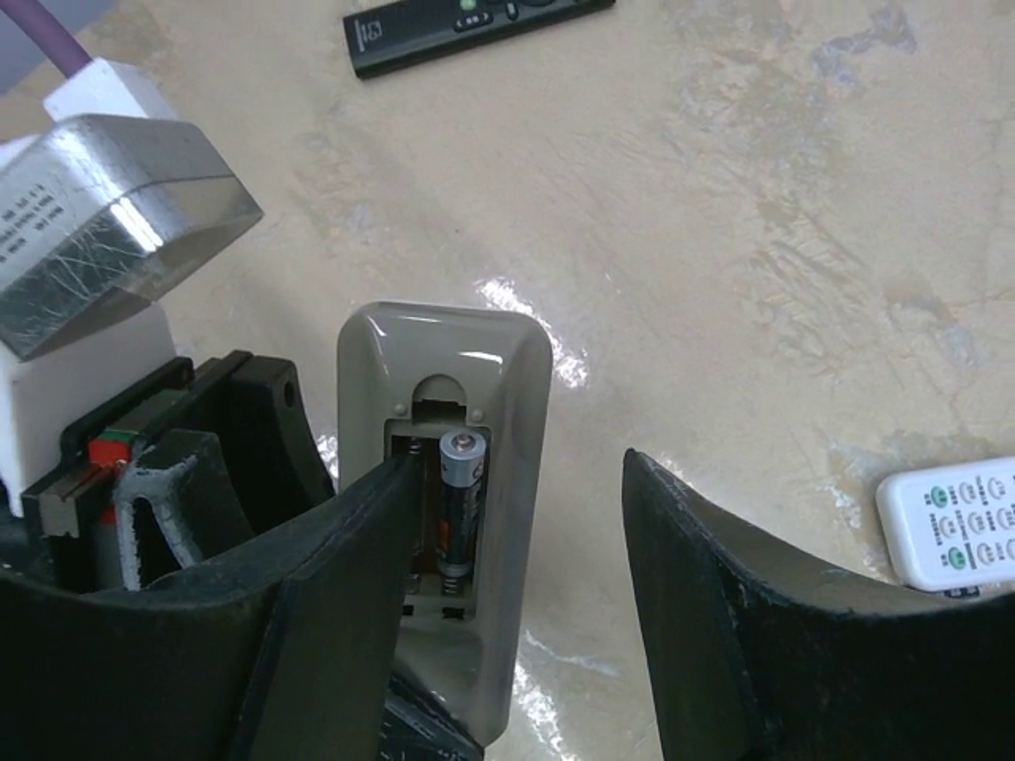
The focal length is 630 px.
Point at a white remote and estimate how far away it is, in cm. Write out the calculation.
Pixel: (946, 516)
Edges: (943, 468), (960, 587)
Apparent size = √((960 − 943)² + (587 − 468)²) = 120 px
True size ≈ 4.8 cm
Depth = focal length × true size / apparent size = 630 × 4.8 / 120 = 25.2 cm
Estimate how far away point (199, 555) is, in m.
0.124
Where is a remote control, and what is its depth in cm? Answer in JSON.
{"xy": [397, 35], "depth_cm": 34.3}
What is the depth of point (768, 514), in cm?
28.5
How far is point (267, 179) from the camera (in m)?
0.350
